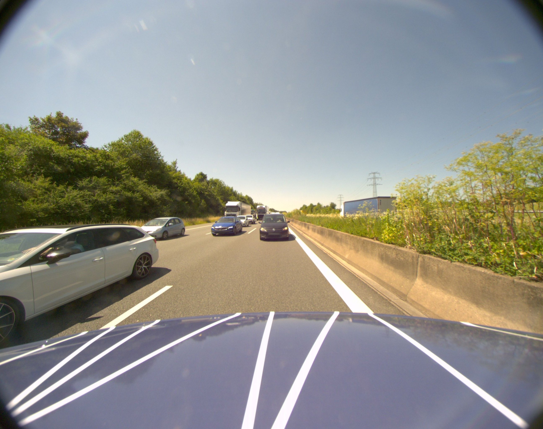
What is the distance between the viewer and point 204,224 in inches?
1193

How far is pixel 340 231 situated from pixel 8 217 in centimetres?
1917

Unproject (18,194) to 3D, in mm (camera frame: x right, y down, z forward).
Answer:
(-16181, -1404, 12134)

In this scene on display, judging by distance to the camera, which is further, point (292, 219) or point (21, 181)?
point (292, 219)

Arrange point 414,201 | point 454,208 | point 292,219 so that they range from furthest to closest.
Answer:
point 292,219, point 414,201, point 454,208

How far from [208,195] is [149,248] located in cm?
5336

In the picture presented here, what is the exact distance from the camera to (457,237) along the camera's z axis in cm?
314

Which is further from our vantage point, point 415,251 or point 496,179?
point 415,251

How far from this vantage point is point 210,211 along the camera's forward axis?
53.1m

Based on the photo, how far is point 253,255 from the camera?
26.1 ft

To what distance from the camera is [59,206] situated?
49.6ft

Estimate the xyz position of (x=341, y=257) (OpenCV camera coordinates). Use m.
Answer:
(2.40, 1.41, 6.63)

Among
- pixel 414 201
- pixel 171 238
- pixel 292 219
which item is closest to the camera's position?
pixel 414 201

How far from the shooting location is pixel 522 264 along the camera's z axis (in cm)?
190

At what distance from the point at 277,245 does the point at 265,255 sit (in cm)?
264

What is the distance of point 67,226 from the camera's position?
15308 millimetres

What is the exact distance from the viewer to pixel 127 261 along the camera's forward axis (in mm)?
4331

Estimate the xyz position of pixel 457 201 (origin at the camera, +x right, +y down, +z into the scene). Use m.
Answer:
(2.70, -0.22, 2.79)

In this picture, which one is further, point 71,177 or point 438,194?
point 71,177

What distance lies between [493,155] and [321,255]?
553 centimetres

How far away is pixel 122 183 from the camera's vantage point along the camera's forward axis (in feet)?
71.9

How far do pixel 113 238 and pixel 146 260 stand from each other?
97 centimetres

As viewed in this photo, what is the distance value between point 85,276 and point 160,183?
108ft
